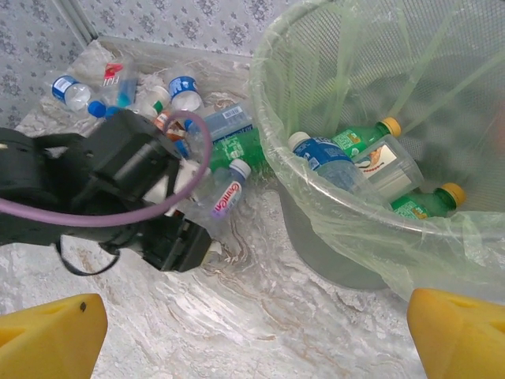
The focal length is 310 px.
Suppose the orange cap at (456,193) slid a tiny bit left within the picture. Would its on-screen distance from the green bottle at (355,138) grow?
No.
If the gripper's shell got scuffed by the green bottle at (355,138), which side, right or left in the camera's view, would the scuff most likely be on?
Right.
